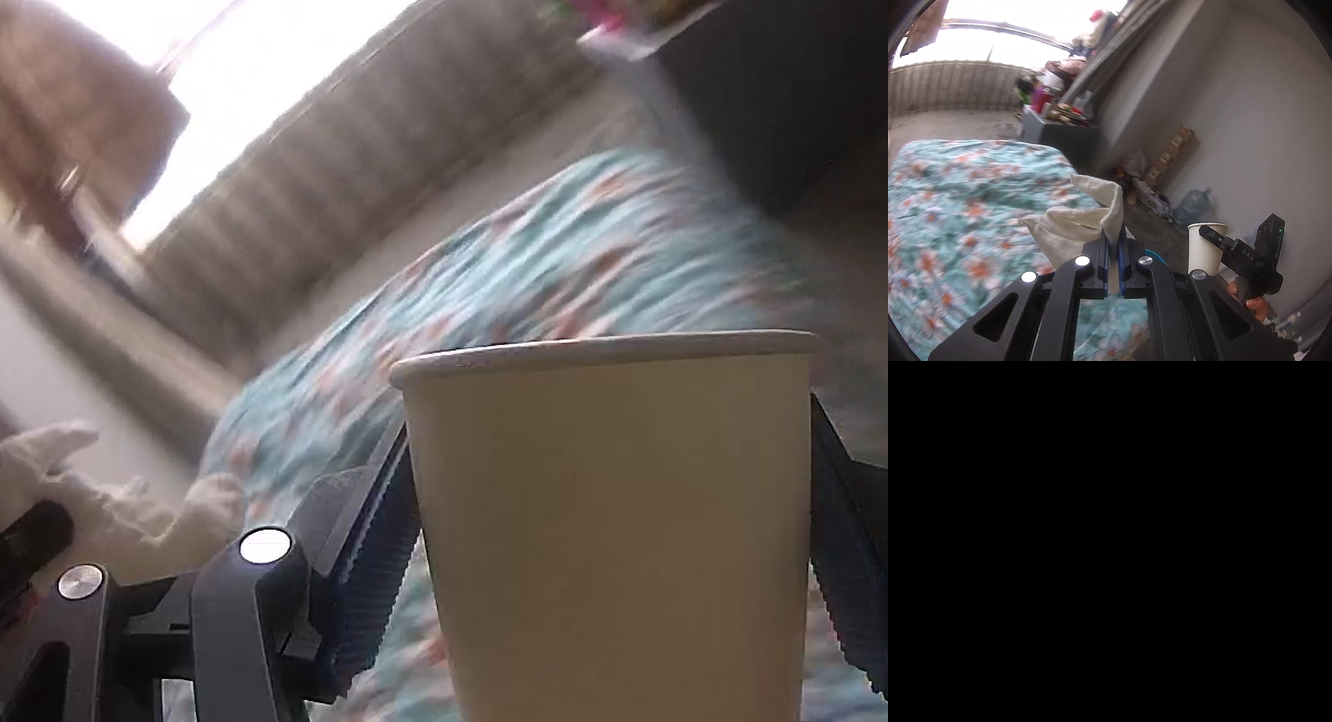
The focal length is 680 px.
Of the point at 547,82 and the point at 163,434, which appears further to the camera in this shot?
the point at 547,82

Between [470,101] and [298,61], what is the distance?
0.686 m

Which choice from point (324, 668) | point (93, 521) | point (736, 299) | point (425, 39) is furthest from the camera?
point (425, 39)

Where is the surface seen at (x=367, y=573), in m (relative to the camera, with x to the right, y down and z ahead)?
(-0.012, 0.030, 0.093)

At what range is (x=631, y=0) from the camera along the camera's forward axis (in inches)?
42.05

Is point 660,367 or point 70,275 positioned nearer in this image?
point 660,367

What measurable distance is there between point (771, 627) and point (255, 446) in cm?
73.8

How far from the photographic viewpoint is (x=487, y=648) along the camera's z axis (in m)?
0.098

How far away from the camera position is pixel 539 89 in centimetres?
241.9

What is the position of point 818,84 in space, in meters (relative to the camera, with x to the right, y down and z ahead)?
(0.680, -0.504, 1.045)

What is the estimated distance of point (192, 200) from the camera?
2.649 metres

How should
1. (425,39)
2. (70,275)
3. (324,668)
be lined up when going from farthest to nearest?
(425,39)
(70,275)
(324,668)

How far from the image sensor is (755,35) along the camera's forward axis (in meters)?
0.995

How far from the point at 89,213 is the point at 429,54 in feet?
4.414

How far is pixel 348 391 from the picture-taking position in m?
0.658

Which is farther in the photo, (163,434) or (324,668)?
(163,434)

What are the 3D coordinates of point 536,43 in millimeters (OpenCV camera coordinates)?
(311, -1165, 2316)

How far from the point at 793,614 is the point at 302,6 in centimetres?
259.8

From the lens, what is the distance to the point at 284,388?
79.7cm

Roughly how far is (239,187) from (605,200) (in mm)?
2372

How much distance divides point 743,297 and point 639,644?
1.192 feet

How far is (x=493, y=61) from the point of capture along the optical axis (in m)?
2.360

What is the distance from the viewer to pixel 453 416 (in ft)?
0.306
